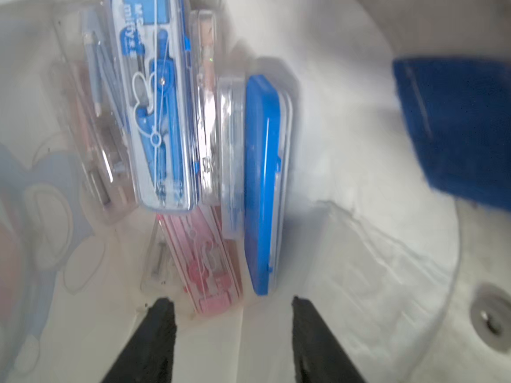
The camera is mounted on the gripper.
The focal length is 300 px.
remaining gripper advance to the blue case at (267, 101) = 103 mm.
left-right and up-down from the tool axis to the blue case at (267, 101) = Right: 18 mm / up: 36 mm.
